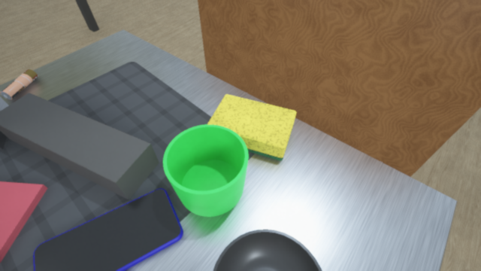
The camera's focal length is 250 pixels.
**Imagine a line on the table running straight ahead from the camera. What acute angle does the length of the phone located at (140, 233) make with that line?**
60 degrees

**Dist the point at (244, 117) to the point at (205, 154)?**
78 mm

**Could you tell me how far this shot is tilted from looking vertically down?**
40 degrees

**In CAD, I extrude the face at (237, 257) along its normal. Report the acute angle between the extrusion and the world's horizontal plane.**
43 degrees

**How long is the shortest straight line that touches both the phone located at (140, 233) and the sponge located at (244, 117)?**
98 mm

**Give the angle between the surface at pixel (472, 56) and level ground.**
90 degrees

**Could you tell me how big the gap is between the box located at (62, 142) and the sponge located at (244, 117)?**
78 mm

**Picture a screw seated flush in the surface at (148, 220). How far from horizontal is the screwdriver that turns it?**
90 degrees

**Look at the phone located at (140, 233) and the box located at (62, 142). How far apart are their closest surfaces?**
7 mm

